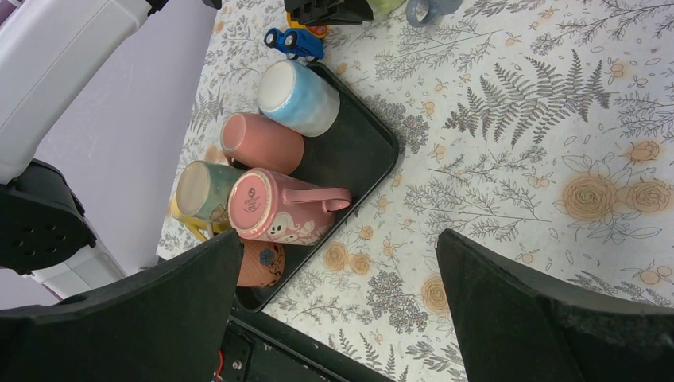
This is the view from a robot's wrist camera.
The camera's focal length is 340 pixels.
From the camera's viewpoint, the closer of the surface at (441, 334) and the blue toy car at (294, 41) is the surface at (441, 334).
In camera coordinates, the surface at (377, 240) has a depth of 17.0 in.
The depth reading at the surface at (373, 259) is 16.9 in.
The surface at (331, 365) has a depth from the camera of 17.4 in.
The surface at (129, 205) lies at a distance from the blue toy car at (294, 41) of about 20.2 in.
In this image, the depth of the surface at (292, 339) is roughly 19.1 in.
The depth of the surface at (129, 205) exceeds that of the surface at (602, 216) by 16.9 in.
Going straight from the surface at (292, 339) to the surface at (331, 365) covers 2.8 in.
